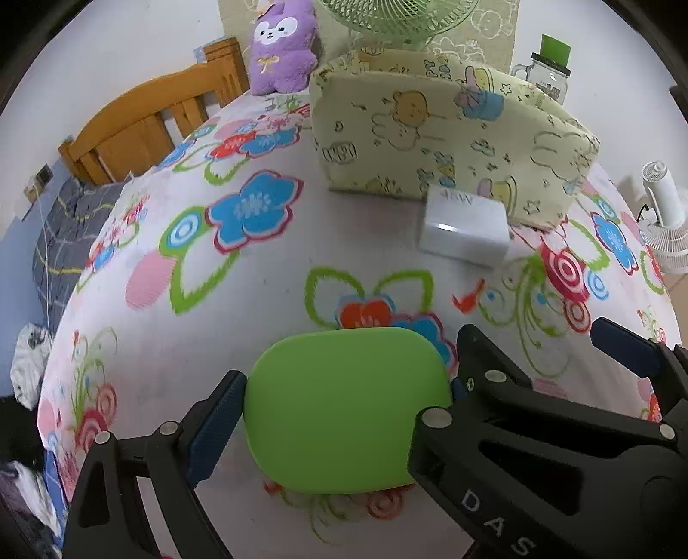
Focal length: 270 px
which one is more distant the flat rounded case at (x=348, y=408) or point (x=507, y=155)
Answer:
The farther one is point (x=507, y=155).
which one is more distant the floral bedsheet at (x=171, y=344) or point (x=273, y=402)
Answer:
The farther one is the floral bedsheet at (x=171, y=344).
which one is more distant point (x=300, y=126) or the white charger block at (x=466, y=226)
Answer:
The farther one is point (x=300, y=126).
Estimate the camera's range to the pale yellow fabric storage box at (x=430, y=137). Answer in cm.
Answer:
13.2 centimetres or so.
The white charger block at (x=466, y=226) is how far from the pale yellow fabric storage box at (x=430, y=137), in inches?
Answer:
That's roughly 2.3 inches.
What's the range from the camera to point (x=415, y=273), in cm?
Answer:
Estimated at 15.6 centimetres.
